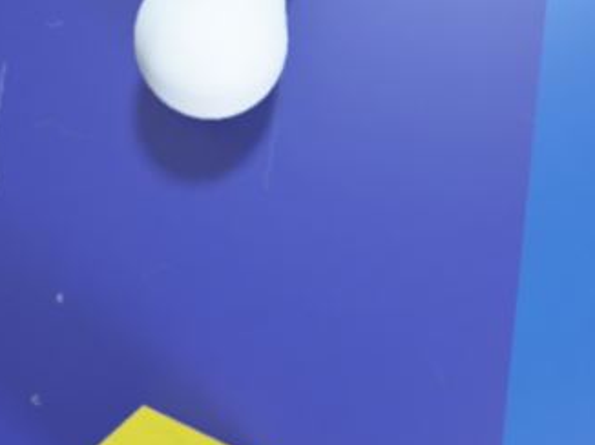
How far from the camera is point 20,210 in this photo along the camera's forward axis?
0.223 metres

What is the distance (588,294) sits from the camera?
209 mm

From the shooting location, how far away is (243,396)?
0.218m

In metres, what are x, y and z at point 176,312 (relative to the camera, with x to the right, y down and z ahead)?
(-0.033, 0.025, 0.219)

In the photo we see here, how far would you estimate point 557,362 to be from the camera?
210 mm

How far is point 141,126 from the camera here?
218 millimetres

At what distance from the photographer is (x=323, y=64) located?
0.213 meters

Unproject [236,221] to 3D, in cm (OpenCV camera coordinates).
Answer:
(-1.7, 0.0, 21.7)

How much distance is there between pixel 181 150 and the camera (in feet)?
0.713

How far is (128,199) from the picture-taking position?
0.219 metres
